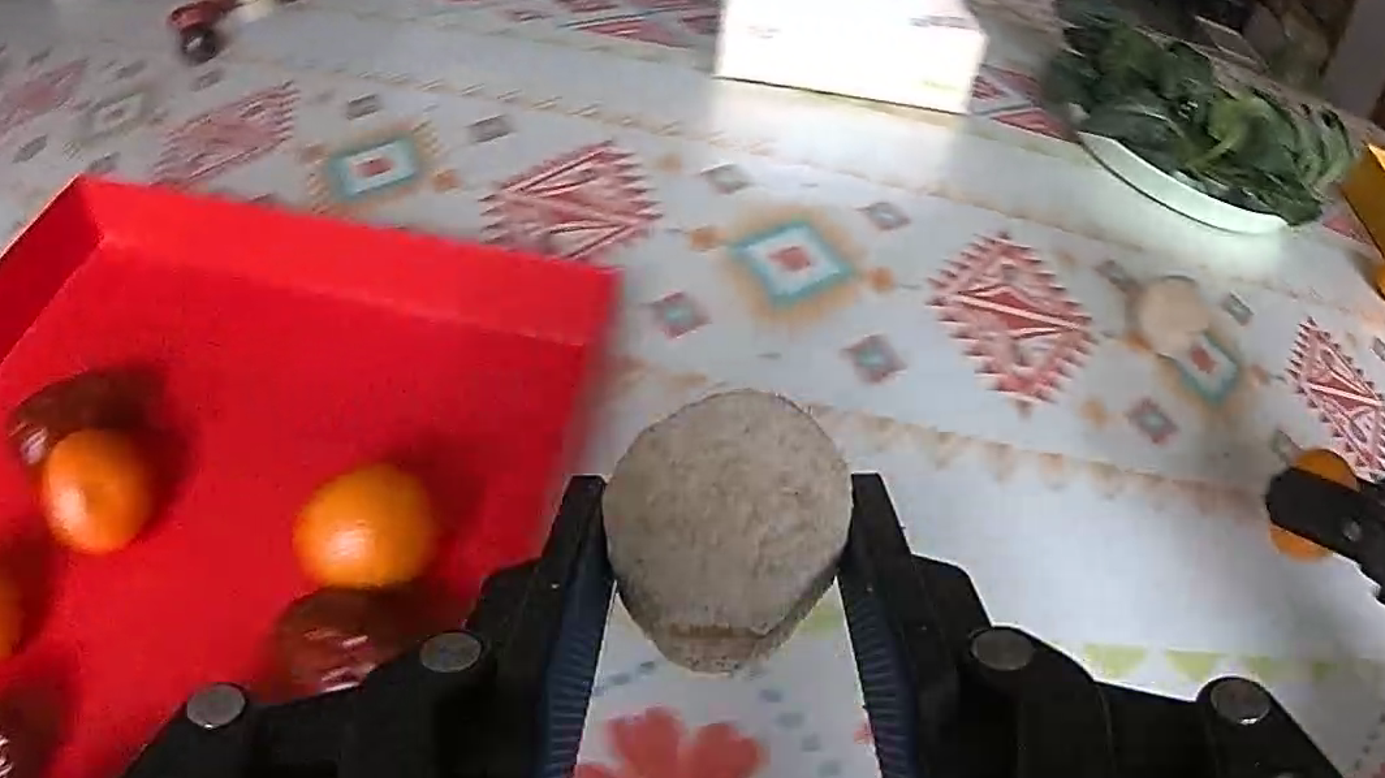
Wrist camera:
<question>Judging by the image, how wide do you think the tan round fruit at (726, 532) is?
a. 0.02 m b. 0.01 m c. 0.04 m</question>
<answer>c. 0.04 m</answer>
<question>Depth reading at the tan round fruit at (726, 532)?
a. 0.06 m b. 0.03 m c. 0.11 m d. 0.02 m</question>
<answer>c. 0.11 m</answer>
